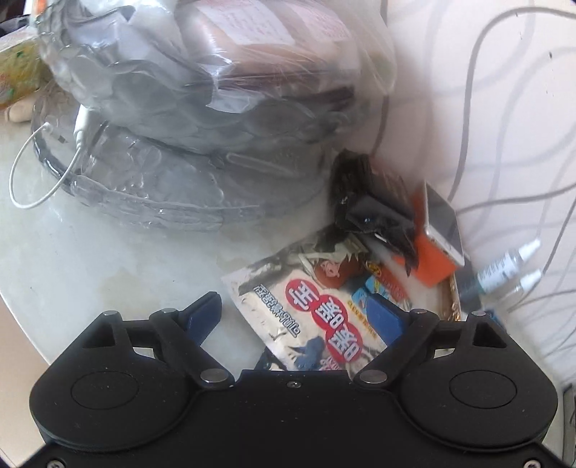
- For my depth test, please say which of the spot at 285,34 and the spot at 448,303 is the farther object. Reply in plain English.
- Between the spot at 285,34 and the spot at 448,303, the object deeper in the scene is the spot at 448,303.
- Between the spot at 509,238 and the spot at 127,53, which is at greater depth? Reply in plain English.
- In terms of distance to the camera, between the spot at 509,238 and the spot at 127,53 the larger belongs to the spot at 509,238.
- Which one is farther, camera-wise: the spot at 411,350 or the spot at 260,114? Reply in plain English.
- For the spot at 411,350 versus the spot at 260,114, the deeper object is the spot at 260,114.
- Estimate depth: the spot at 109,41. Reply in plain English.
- The spot at 109,41 appears at a camera distance of 2.9 inches.
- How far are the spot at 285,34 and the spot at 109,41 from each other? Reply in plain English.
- The spot at 109,41 lies at a distance from the spot at 285,34 of about 3.2 inches.
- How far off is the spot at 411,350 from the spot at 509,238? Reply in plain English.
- Straight-line distance, the spot at 509,238 to the spot at 411,350: 15.1 inches.
